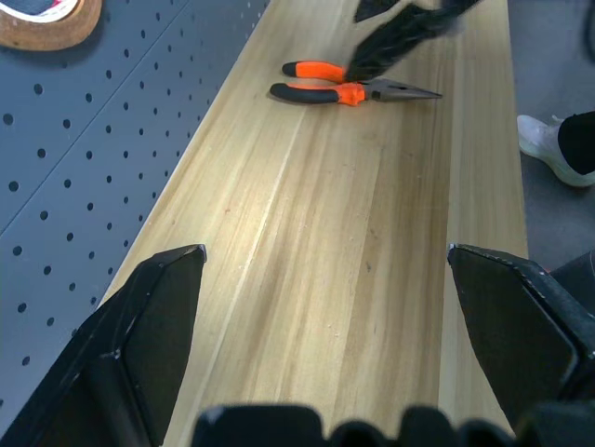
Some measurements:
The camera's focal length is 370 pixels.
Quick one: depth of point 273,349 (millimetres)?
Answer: That's 236 millimetres.
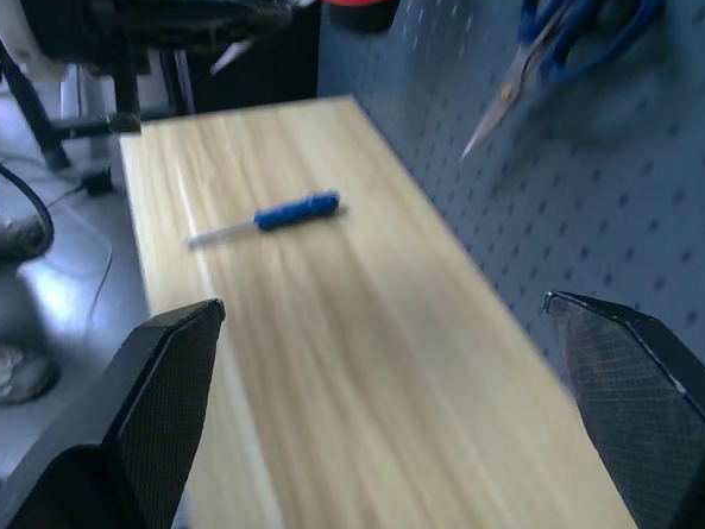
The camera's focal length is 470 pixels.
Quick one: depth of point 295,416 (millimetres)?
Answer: That's 330 millimetres.
